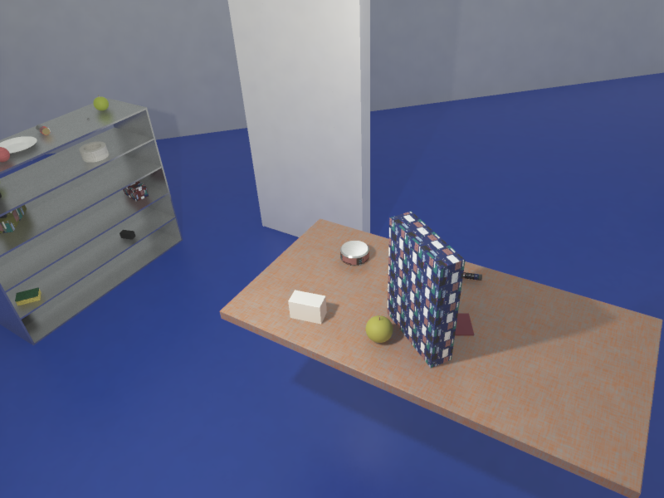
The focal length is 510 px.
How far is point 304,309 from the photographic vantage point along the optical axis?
50.44 inches

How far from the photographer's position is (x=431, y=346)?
44.47 inches

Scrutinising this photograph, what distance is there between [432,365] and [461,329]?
144 mm

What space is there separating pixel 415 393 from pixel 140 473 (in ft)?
3.654

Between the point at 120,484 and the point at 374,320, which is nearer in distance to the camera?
the point at 374,320

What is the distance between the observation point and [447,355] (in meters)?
1.166

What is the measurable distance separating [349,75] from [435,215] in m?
1.094

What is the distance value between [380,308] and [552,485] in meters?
0.875

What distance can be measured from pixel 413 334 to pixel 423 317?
0.092m

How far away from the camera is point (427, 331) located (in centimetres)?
112.4

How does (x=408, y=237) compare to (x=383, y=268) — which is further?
(x=383, y=268)

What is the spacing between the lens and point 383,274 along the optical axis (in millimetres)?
1442

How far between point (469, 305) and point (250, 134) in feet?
5.298

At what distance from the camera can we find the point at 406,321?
3.994 feet

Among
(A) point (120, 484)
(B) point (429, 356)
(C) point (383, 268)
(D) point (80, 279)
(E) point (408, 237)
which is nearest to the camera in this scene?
(E) point (408, 237)

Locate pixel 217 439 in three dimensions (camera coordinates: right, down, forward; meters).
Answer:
(-0.407, 0.674, 1.808)

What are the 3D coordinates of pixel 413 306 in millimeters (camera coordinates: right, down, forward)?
(185, 130, 1155)

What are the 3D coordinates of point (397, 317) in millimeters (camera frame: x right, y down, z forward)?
(161, 169, 1262)

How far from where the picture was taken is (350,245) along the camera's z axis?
1.501 meters

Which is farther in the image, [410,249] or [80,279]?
[80,279]

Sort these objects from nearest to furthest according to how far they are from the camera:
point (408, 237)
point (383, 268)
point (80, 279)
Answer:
point (408, 237), point (383, 268), point (80, 279)

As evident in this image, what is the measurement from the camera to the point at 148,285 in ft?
8.246

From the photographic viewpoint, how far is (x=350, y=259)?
1.461 metres
